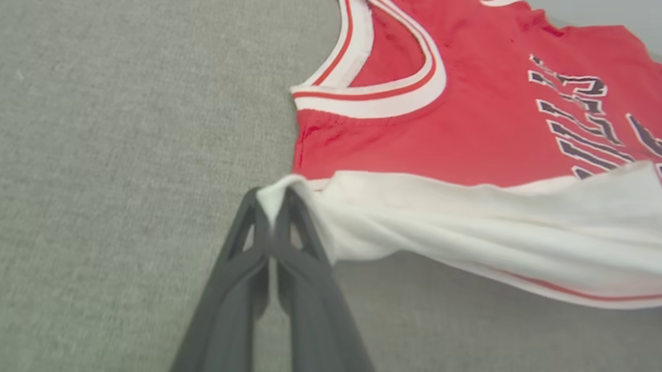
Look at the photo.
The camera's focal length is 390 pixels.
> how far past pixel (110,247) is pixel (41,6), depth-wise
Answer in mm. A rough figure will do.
60
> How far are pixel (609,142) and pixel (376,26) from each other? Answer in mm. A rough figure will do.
180
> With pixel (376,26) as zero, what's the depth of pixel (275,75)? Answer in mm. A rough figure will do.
-58
